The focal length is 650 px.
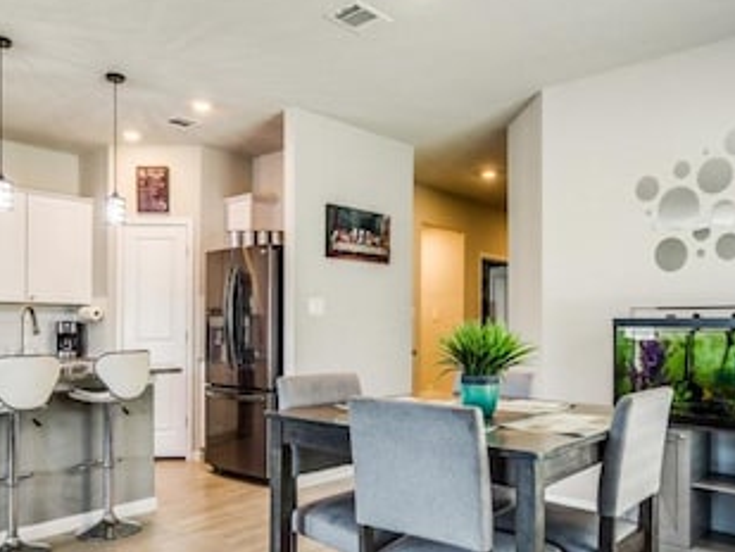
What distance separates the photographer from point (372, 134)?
5.52m

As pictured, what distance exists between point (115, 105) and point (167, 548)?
316cm

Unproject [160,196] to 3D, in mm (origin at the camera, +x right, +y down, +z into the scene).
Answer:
(-1847, -682, 5909)

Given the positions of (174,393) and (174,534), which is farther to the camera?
(174,393)

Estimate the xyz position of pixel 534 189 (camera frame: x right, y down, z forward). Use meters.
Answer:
(1.17, -0.58, 4.59)

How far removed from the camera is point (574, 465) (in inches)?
65.5

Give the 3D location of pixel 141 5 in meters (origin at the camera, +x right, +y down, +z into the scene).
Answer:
(-1.12, -1.32, 3.35)

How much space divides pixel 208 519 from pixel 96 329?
8.57ft

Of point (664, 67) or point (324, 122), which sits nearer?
point (664, 67)

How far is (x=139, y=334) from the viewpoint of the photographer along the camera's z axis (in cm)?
575

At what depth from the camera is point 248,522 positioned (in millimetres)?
3860

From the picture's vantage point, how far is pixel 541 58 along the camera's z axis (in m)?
3.93

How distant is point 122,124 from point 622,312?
4052 millimetres

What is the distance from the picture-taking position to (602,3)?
128 inches

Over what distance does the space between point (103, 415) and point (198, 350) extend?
1950mm

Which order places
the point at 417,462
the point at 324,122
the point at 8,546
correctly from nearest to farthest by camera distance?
the point at 417,462, the point at 8,546, the point at 324,122

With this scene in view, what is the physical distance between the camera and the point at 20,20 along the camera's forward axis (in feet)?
11.5

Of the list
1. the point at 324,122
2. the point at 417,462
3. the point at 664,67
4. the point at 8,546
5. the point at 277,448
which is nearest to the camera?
the point at 417,462

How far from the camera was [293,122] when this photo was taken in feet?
16.2

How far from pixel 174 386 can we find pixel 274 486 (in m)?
4.08

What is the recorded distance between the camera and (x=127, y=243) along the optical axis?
19.1 feet

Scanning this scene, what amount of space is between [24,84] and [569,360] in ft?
13.1

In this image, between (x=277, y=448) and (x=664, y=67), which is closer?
(x=277, y=448)
